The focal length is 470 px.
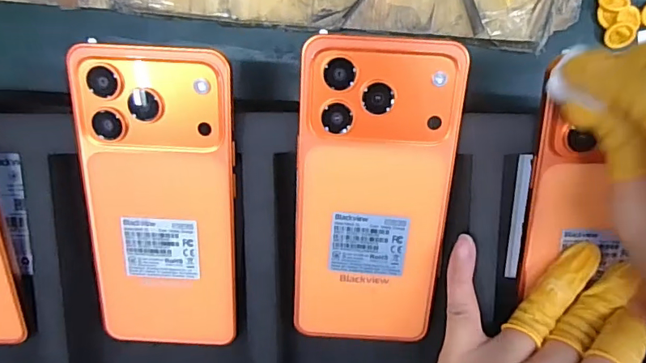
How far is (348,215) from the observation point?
0.782ft

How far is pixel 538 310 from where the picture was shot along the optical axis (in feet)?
0.769

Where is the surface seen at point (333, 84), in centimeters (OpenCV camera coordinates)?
(0.5, -4.4, 21.2)

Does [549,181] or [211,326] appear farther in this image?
[211,326]

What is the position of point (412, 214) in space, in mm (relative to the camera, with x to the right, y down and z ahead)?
(46, 17, 238)

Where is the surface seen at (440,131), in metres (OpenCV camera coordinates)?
(0.056, -0.024, 0.221)

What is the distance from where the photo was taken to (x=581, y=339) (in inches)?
9.00

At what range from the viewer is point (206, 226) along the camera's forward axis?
24.2 centimetres

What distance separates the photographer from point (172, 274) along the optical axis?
25.3 centimetres

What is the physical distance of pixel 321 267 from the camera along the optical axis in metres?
0.249

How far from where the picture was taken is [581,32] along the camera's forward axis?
34.3 cm

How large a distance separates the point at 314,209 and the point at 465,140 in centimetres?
8.5

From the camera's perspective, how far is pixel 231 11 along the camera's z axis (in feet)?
1.137

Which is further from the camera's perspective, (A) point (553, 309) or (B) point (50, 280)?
(B) point (50, 280)

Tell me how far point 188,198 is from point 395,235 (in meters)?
0.108

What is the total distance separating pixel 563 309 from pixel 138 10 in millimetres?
344

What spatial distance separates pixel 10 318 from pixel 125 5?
0.754ft

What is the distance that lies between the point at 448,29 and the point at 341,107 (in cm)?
16.6

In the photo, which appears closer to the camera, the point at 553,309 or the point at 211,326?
the point at 553,309

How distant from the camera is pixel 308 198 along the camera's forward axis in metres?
0.235

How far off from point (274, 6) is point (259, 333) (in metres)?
0.230
